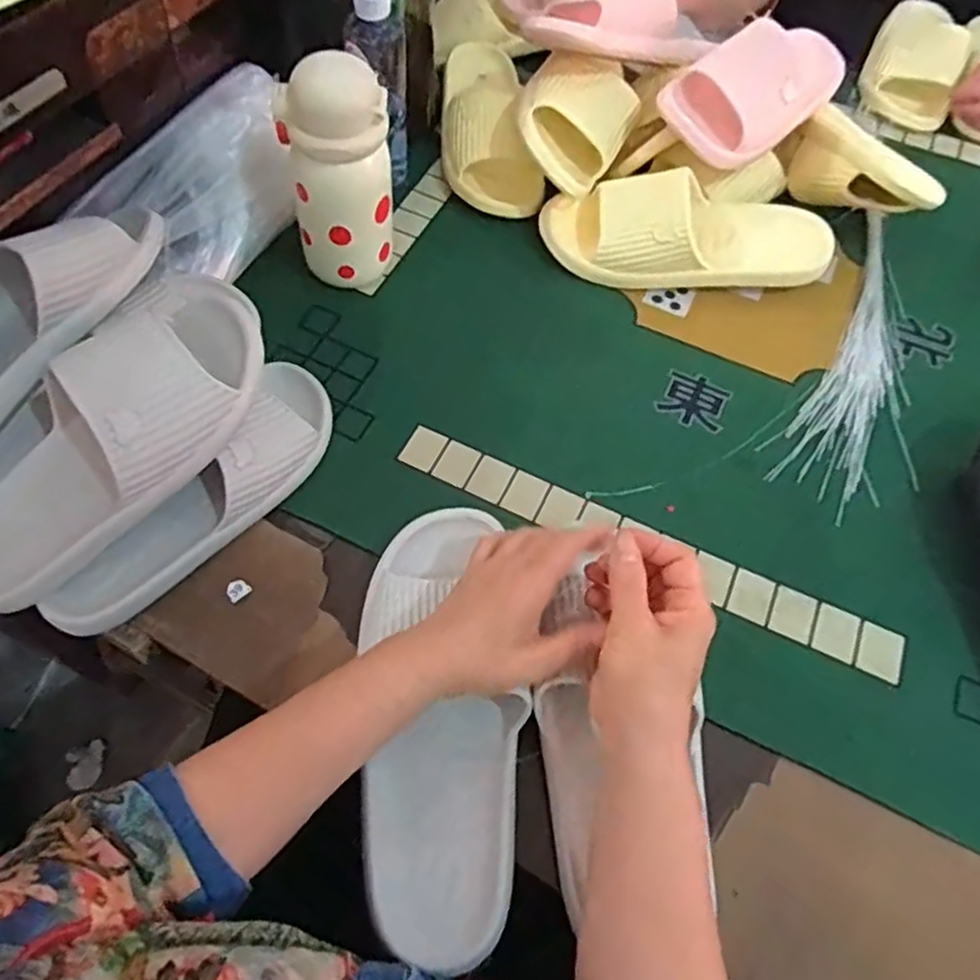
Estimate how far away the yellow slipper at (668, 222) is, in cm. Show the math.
Edges: (539, 235), (833, 231)
Physical size parallel to the image plane ≈ 28.4 cm
Size in the image = √((833 − 539)² + (235 − 231)²) = 294 px
Focal length ≈ 690 px
Depth = focal length × physical size / size in the image = 690 × 28.4 / 294 = 66.7 cm
